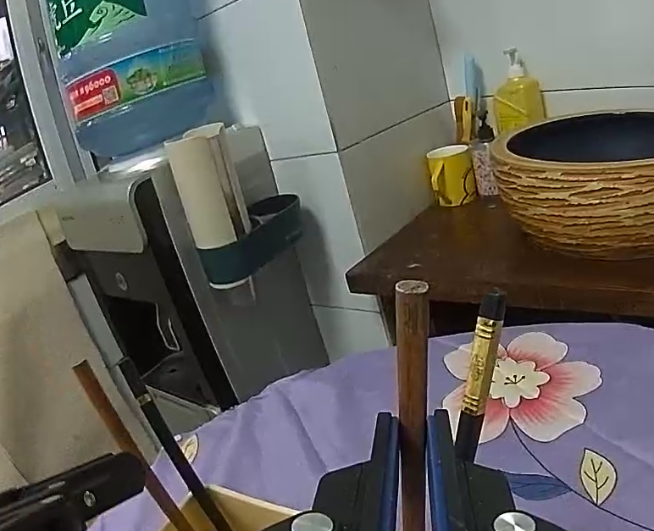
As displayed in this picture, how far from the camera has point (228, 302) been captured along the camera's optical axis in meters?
0.867

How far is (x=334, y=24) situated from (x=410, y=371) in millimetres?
797

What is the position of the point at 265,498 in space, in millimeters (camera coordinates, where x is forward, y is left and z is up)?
(420, 59, -200)

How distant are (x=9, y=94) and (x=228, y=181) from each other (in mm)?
632

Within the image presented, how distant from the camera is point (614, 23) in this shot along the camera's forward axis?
0.790m

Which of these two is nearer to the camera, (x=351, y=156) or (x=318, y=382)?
(x=318, y=382)

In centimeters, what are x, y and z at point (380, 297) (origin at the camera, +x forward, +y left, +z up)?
(91.8, -9.5, -5.7)

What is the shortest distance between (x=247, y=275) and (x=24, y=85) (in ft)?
2.232

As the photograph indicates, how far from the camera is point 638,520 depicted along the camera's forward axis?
0.282 metres

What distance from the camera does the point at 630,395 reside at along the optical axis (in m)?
0.394

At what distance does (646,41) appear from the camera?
2.510 feet

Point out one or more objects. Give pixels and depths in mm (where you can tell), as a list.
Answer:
- upright brown chopstick (412, 401): 120 mm
- gold band (477, 375)
- woven basin (615, 185): 541 mm

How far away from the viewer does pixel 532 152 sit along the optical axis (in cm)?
80.0

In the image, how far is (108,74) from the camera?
0.736 m

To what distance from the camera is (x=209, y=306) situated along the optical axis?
0.838 meters

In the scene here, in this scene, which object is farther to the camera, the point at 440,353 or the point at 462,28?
the point at 462,28

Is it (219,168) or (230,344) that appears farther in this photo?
(230,344)

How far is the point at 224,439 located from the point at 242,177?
1.647 ft
